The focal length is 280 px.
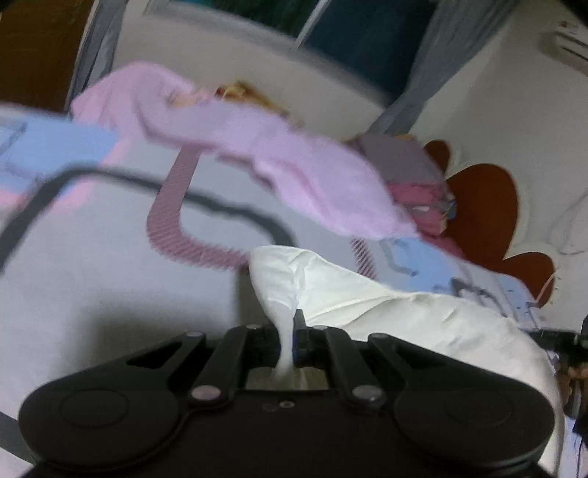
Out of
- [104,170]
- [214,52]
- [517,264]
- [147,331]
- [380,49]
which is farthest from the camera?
[380,49]

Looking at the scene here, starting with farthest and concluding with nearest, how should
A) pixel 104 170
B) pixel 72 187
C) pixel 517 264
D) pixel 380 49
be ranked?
pixel 380 49, pixel 517 264, pixel 104 170, pixel 72 187

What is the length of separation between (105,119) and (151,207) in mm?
565

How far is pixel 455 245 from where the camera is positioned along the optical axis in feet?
4.447

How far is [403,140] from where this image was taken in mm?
1470

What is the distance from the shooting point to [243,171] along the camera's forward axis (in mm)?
332

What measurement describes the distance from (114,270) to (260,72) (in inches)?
60.14

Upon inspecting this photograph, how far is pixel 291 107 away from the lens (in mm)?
1469

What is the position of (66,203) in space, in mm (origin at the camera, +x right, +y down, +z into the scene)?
(-186, -41, 169)

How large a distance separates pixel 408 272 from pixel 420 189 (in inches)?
41.03

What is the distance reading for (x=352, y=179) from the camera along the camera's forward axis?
58.7 centimetres

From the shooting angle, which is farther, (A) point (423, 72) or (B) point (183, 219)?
(A) point (423, 72)

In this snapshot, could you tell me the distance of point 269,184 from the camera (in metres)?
0.336

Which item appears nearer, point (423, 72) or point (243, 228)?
point (243, 228)

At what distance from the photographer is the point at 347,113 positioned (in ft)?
5.118

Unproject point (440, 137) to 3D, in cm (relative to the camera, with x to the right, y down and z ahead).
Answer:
(105.9, -80.8, 159.9)

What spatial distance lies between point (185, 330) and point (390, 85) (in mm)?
1888

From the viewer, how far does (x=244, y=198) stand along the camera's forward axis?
0.297 meters

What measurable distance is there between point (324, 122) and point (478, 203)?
1.053 metres

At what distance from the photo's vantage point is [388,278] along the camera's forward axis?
33.9 centimetres

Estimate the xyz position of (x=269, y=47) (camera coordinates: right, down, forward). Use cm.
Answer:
(-11.1, -113.9, 121.6)

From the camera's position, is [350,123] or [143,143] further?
[350,123]

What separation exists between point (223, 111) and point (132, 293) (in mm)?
508
